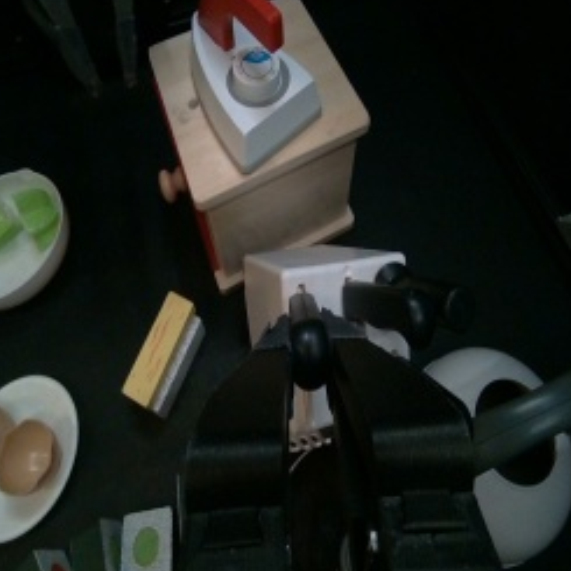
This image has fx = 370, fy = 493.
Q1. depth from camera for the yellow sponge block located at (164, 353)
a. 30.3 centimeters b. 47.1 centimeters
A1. a

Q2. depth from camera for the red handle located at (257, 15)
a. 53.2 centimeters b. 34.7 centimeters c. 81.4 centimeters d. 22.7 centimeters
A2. d

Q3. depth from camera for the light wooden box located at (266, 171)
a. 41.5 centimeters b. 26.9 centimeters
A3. b

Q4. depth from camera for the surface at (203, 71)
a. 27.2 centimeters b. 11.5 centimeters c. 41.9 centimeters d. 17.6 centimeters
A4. a

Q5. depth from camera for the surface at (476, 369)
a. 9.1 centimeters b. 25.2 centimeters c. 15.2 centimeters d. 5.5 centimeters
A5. b

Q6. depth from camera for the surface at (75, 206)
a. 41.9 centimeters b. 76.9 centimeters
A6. a

